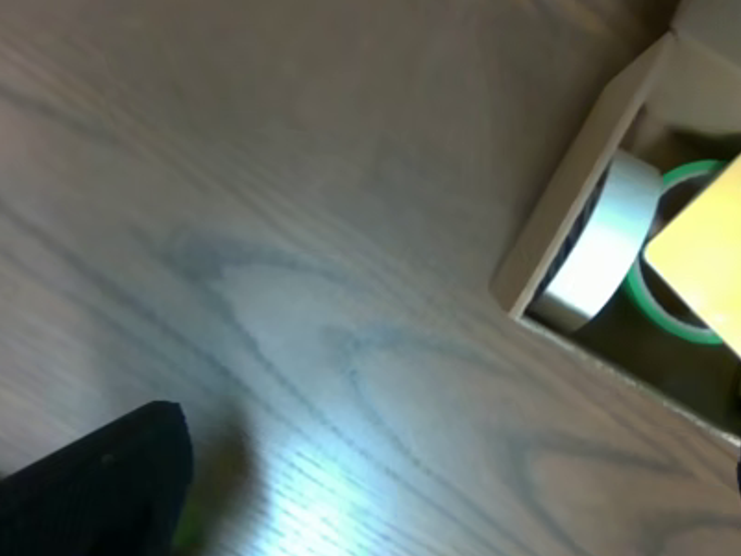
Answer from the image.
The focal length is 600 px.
Input: What is the depth value of the green tape roll located at [701, 169], in mm? Answer in a sentence.
Output: Its depth is about 288 mm.
Input: In which direction and by how much should the end effector translate sideways to align with the green tape roll located at [701, 169], in mm? Reply in plain English.
Output: 116 mm to the right to line up with the green tape roll located at [701, 169].
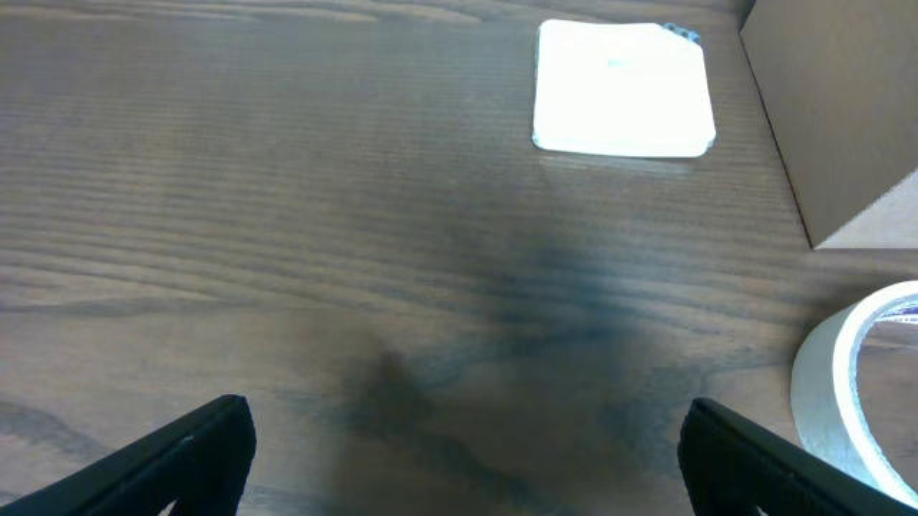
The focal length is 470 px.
Input: What is the depth value of the box located at [829, 48], in mm? Answer in a sentence.
Output: Its depth is about 182 mm.
Input: In which direction and by how much should the end effector translate sideways to align with the pale tape roll located at [834, 430], in mm? Reply in plain English.
Output: 115 mm to the right to line up with the pale tape roll located at [834, 430].
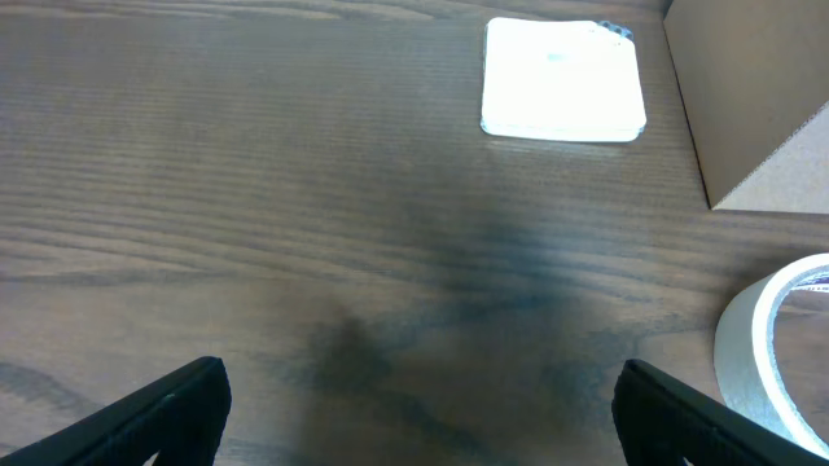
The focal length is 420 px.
Input: What is the depth value of the pale tape roll located at [749, 381], in mm? Answer in a sentence.
Output: Its depth is about 143 mm.
Input: In which direction and by how much should the end effector translate sideways to align with the box located at [749, 44], in mm? Reply in plain English.
Output: 140 mm to the right to line up with the box located at [749, 44].
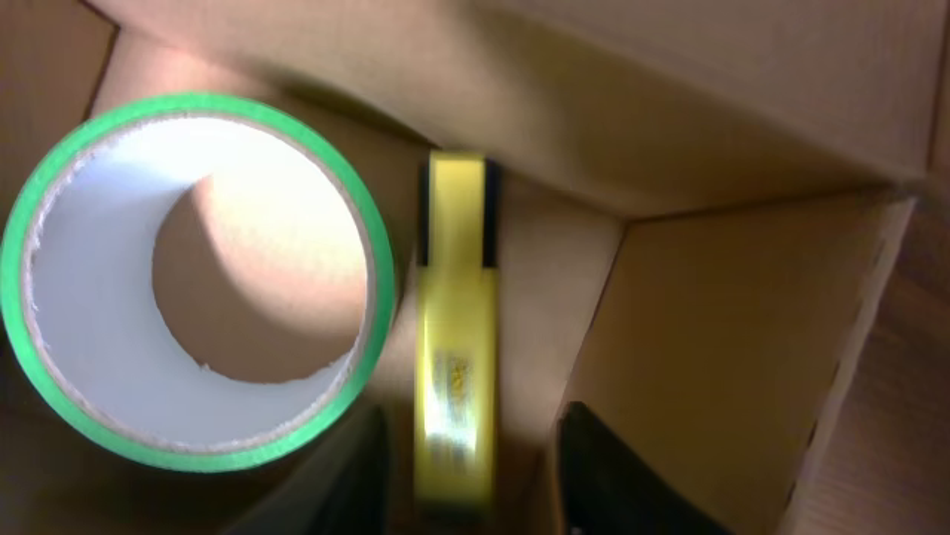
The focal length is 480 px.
Input: What is the depth value of the box located at [710, 134], in mm? Answer in a sentence.
Output: Its depth is about 86 mm.
Input: In which direction and by how much should the end effector translate sideways to align with the green tape roll located at [213, 454], in mm? Reply in plain English.
Output: 62 mm to the left to line up with the green tape roll located at [213, 454].
